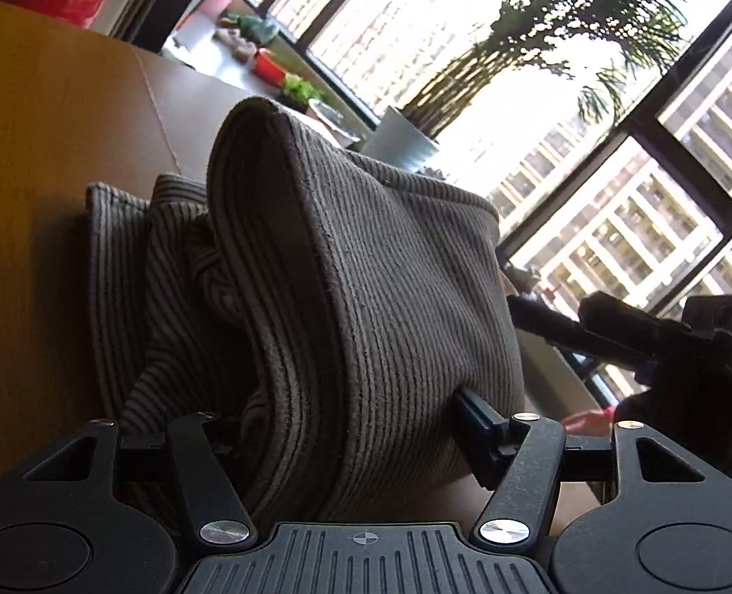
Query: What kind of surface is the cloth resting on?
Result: A brown, wood-like tabletop
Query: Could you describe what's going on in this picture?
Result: A black gripper is up close to a bundle of ribbed, grey-brown striped fabric on a brown surface, and another dark mechanical arm or gripper reaches in from the right. Behind it, potted plants stand near large windows that look out on tall buildings. The whole view is tilted.
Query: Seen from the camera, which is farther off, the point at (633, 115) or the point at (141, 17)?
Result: the point at (633, 115)
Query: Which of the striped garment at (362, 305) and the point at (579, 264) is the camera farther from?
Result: the point at (579, 264)
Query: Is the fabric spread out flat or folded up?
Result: It is folded over into a thick, loose bundle.
